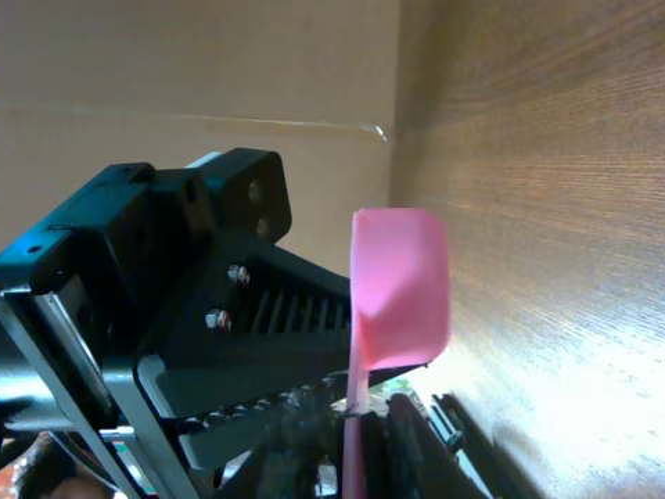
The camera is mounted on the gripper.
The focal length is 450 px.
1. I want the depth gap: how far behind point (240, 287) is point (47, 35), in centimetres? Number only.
60.3
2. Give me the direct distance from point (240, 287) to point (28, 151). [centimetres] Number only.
80.2
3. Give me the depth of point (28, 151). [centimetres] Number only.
76.1
